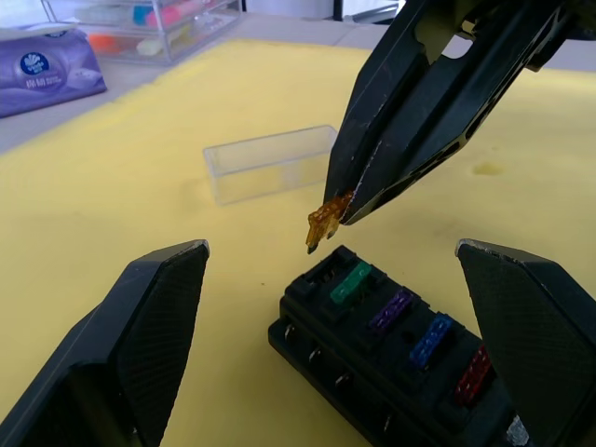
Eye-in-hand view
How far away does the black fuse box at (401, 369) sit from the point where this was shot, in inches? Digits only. 4.4
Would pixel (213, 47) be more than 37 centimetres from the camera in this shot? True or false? True
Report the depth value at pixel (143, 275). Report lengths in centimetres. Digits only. 7.1
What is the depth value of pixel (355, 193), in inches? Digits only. 4.0
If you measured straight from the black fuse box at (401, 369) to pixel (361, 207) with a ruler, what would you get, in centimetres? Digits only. 5.3
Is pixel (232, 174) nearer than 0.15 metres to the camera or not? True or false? False
